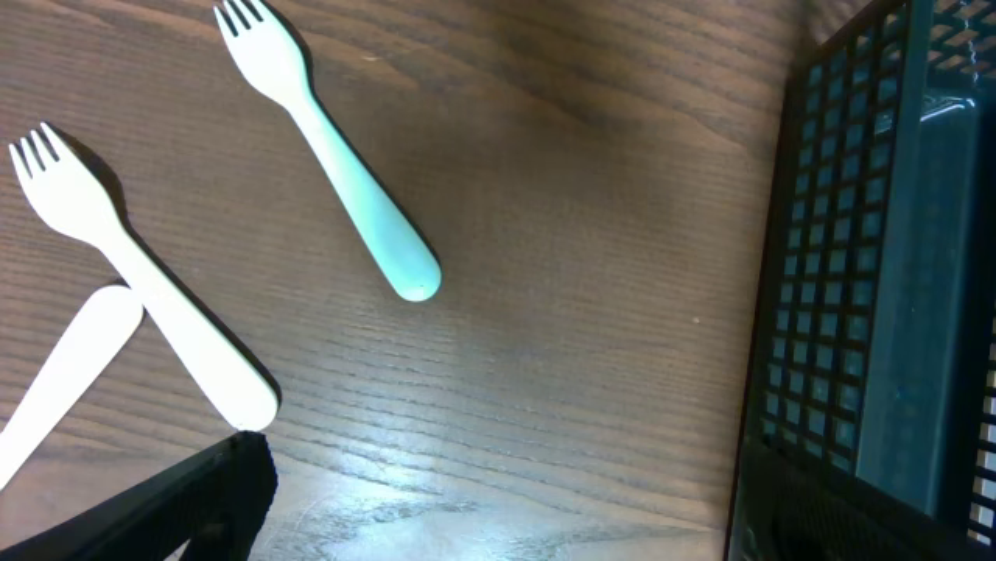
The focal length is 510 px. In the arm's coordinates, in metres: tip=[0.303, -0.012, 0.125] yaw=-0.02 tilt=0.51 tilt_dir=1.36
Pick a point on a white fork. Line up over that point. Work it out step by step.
White fork: pixel (64, 189)
Going straight down, the gripper lands at: (467, 366)
Error right in the picture: about -0.170 m
Error up in the picture: about 0.074 m
Picture right, in the arm's axes = (cos(yaw), sin(yaw)) = (cos(-0.02), sin(-0.02)) = (1.000, -0.020)
Picture up, in the arm's axes = (-sin(yaw), cos(yaw)) = (0.020, 1.000)
Move = error right * picture right + error up * picture up = -0.170 * (1.000, -0.020) + 0.074 * (0.020, 1.000) = (-0.169, 0.077) m
Target = tip + move = (0.303, -0.012) + (-0.169, 0.077) = (0.134, 0.065) m
Length of the move = sqrt((-0.169)^2 + 0.077^2) = 0.186 m
Already lined up (within 0.02 m)? 0.186 >= 0.02, so no
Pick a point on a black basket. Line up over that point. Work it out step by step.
Black basket: pixel (873, 388)
Going straight down, the gripper lands at: (467, 366)
Error right in the picture: about 0.127 m
Error up in the picture: about 0.003 m
Picture right, in the arm's axes = (cos(yaw), sin(yaw)) = (cos(-0.02), sin(-0.02)) = (1.000, -0.020)
Picture up, in the arm's axes = (-sin(yaw), cos(yaw)) = (0.020, 1.000)
Move = error right * picture right + error up * picture up = 0.127 * (1.000, -0.020) + 0.003 * (0.020, 1.000) = (0.127, 0.000) m
Target = tip + move = (0.303, -0.012) + (0.127, 0.000) = (0.430, -0.012) m
Length of the move = sqrt(0.127^2 + 0.000^2) = 0.127 m
Already lined up (within 0.02 m)? 0.127 >= 0.02, so no
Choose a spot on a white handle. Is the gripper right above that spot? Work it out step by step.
White handle: pixel (105, 321)
Going straight down, the gripper lands at: (467, 366)
Error right in the picture: about -0.155 m
Error up in the picture: about 0.019 m
Picture right, in the arm's axes = (cos(yaw), sin(yaw)) = (cos(-0.02), sin(-0.02)) = (1.000, -0.020)
Picture up, in the arm's axes = (-sin(yaw), cos(yaw)) = (0.020, 1.000)
Move = error right * picture right + error up * picture up = -0.155 * (1.000, -0.020) + 0.019 * (0.020, 1.000) = (-0.155, 0.022) m
Target = tip + move = (0.303, -0.012) + (-0.155, 0.022) = (0.148, 0.010) m
Length of the move = sqrt((-0.155)^2 + 0.022^2) = 0.157 m
Lined up (within 0.02 m)? 0.157 >= 0.02, so no
